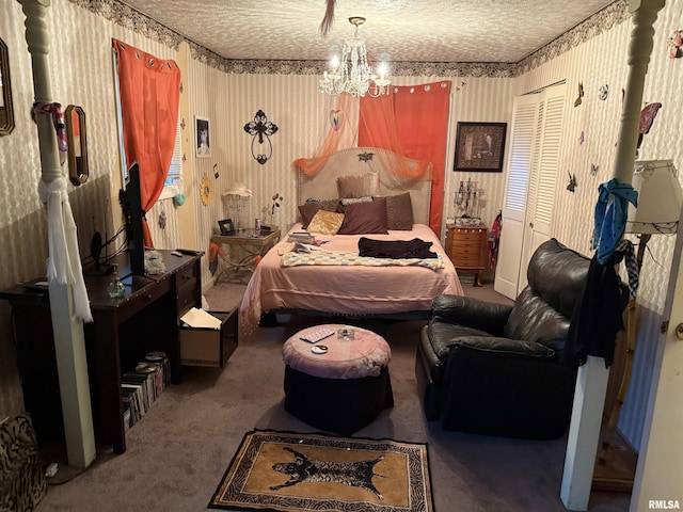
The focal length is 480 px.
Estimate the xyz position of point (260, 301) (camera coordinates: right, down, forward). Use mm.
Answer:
(-665, 374, 3924)

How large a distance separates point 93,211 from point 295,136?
3135mm

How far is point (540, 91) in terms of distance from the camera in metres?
4.82

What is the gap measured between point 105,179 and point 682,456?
3585 millimetres

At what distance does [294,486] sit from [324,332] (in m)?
1.01

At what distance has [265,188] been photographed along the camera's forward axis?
19.9 ft

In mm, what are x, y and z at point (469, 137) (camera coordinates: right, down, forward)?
(1535, -1432, 5727)

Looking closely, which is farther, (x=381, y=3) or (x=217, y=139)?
(x=217, y=139)

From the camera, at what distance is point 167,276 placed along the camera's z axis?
2.92m

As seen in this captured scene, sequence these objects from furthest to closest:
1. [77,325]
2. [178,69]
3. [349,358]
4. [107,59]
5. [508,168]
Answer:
1. [508,168]
2. [178,69]
3. [107,59]
4. [349,358]
5. [77,325]

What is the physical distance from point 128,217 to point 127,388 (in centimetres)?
102

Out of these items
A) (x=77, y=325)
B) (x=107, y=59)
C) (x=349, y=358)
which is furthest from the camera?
(x=107, y=59)

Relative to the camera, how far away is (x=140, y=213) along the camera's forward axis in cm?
279

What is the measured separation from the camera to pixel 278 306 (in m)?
3.90

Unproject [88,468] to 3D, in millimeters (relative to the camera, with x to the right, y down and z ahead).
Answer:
(-1269, 1066, 2381)

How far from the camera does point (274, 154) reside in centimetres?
596

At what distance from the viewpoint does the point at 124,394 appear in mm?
2730

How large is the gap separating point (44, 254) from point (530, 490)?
289cm

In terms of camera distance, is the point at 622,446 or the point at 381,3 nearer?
the point at 622,446

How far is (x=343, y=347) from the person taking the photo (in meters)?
2.87

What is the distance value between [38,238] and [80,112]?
35.3 inches

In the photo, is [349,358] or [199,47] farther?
[199,47]

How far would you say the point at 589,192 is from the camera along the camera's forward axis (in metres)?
3.66
